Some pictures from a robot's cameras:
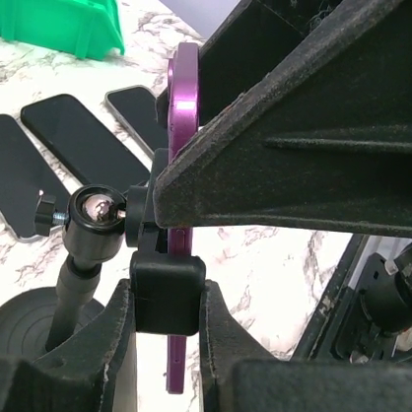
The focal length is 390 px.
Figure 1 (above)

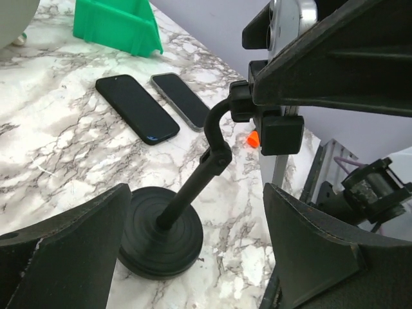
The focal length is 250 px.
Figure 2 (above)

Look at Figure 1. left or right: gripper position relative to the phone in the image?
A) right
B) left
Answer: A
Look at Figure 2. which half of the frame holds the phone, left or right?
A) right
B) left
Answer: B
